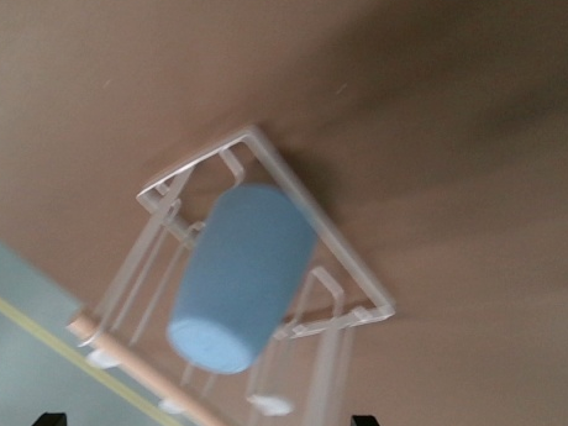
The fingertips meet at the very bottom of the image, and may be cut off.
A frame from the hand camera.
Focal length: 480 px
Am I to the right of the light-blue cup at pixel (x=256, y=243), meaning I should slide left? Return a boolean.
False

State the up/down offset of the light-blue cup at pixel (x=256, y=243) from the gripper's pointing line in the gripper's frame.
4.9 cm up

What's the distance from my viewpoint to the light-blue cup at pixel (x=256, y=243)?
About 31.2 cm

